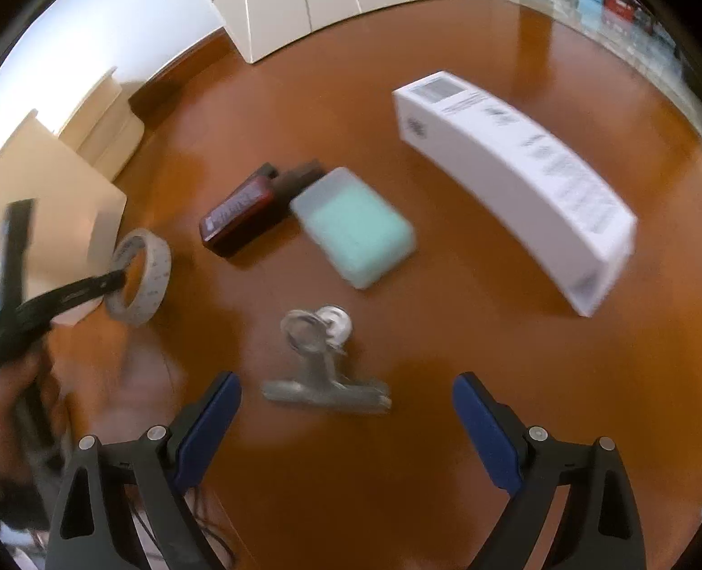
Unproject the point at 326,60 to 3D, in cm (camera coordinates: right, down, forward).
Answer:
(-2.9, -29.2, 27.3)

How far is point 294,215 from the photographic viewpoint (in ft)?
0.652

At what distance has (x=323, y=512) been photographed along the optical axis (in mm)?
127

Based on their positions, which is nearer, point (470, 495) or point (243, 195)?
point (470, 495)

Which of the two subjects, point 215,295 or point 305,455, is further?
point 215,295

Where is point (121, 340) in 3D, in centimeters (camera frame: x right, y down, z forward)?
(-23.2, 5.4, 20.7)

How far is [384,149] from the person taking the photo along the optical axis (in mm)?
202

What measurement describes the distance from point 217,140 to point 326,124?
0.134 meters

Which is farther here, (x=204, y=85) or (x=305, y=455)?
(x=204, y=85)

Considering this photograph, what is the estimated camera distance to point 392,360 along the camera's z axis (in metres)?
0.152

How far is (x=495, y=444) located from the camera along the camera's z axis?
7.1 centimetres

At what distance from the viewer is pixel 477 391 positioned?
0.092 m

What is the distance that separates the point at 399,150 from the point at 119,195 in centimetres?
39.4

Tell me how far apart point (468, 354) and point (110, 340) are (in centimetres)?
33.4

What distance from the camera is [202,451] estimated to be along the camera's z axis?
0.071 meters

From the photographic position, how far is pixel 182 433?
6.7 centimetres

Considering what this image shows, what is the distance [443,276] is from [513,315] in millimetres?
49

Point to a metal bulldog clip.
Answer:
(323,363)
